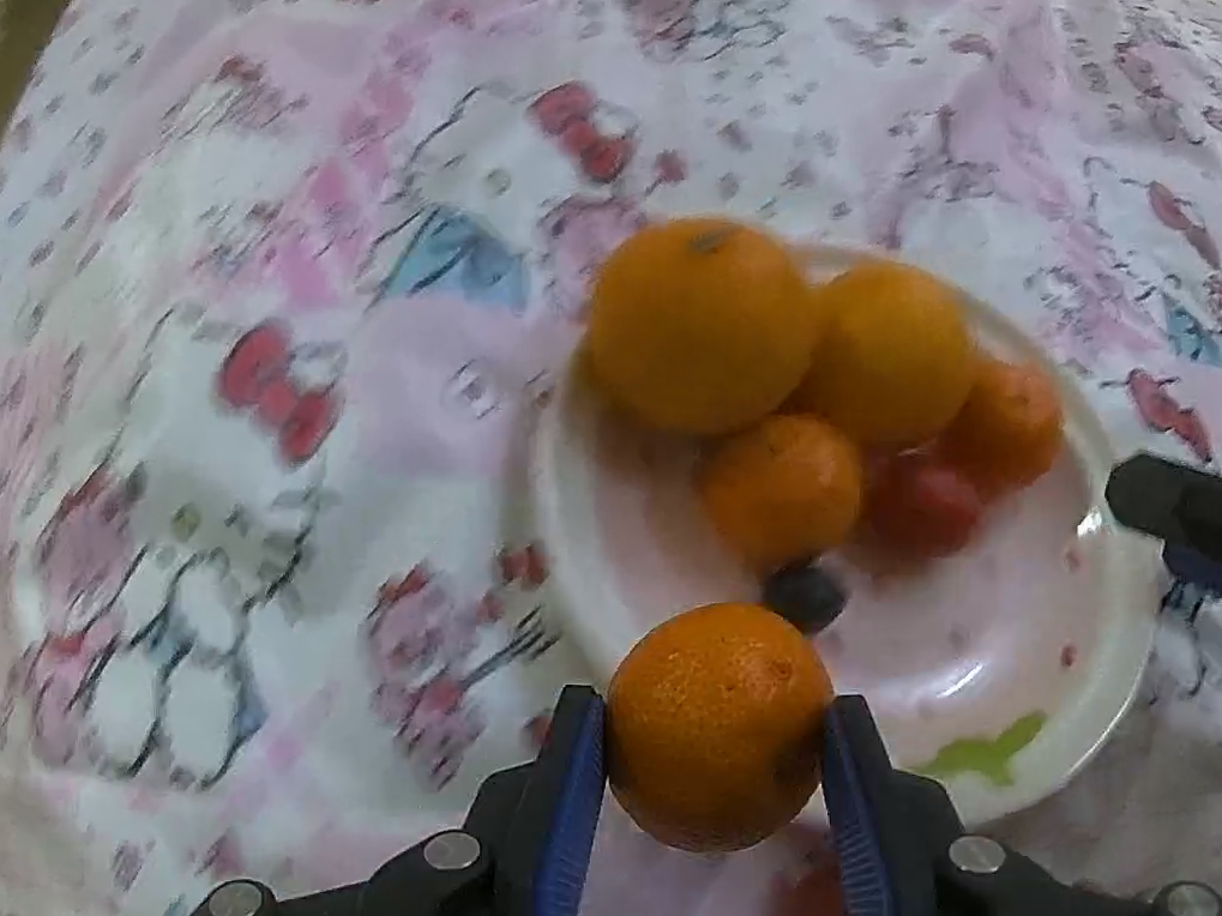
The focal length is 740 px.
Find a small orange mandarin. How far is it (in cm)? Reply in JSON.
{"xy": [716, 728], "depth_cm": 11.0}
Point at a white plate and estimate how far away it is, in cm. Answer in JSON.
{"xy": [944, 644], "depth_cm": 21.8}
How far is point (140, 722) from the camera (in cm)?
14.2
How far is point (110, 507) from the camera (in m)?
0.156
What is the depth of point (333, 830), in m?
0.151
